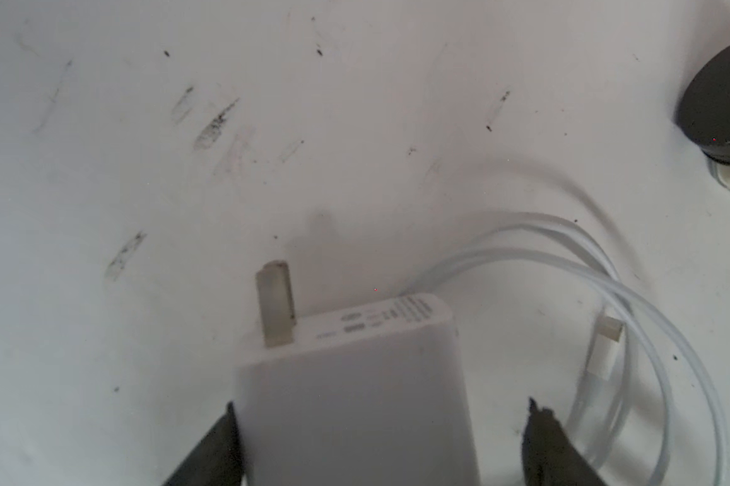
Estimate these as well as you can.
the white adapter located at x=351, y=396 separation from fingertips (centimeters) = 1.5
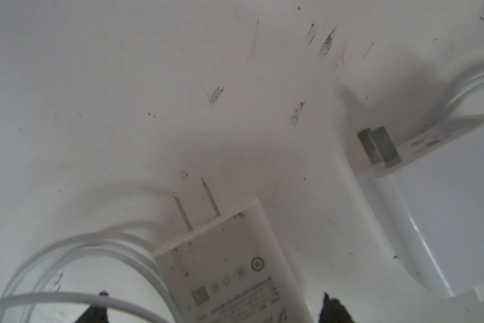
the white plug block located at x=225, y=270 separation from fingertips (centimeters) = 1.5
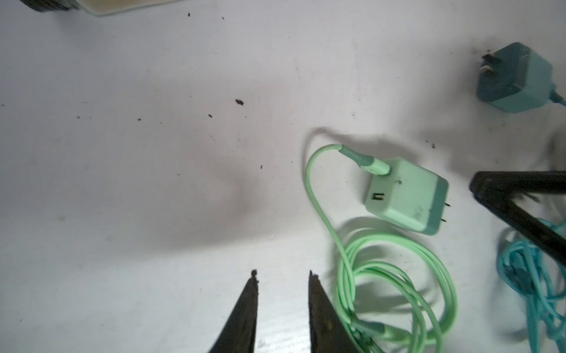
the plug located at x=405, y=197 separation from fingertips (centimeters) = 10.0
